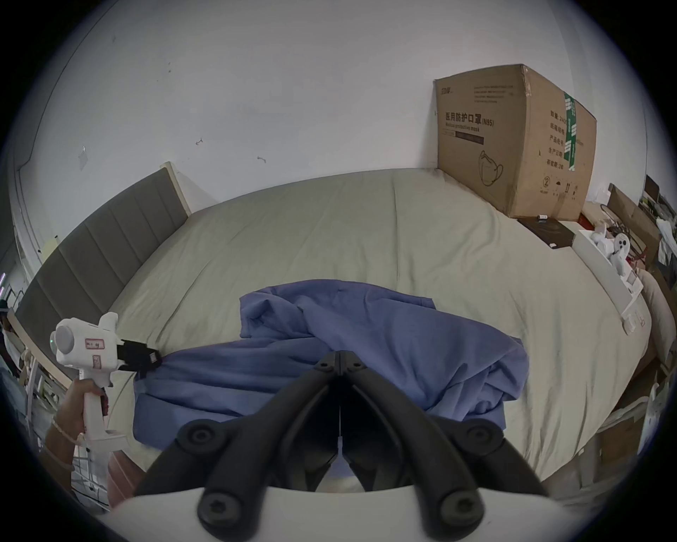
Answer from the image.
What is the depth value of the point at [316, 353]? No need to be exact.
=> Around 9 inches.
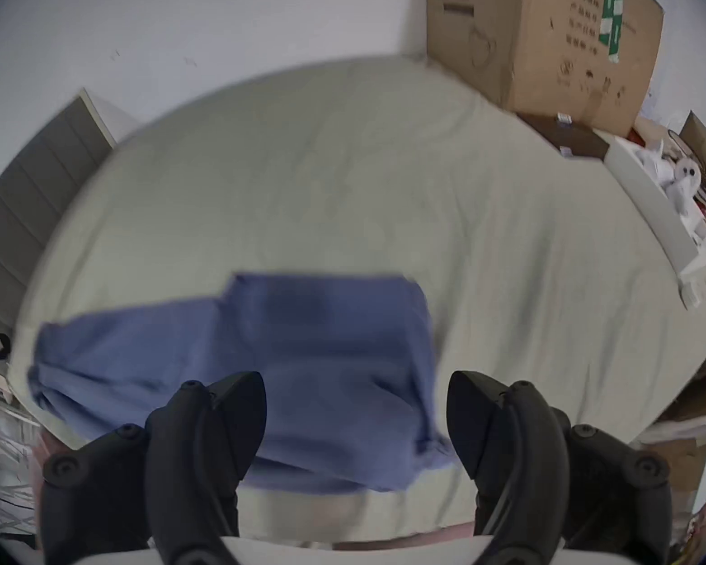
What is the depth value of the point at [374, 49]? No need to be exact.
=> Around 28 inches.
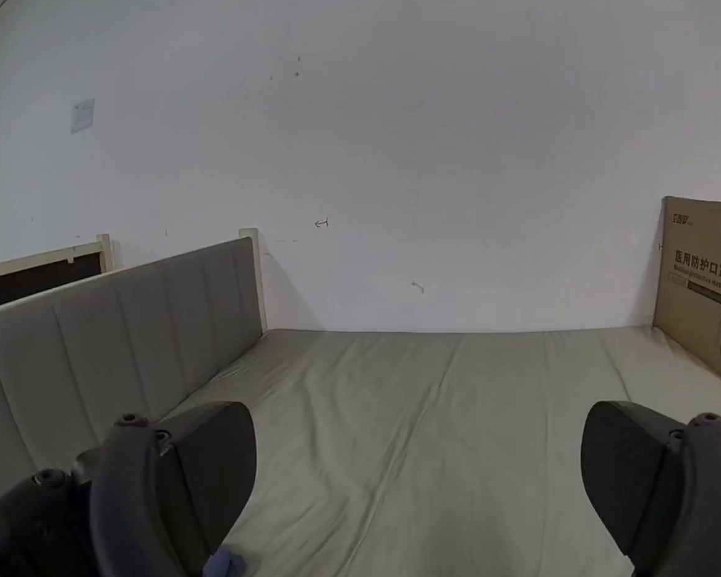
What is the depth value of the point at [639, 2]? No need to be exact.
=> Around 28 inches.
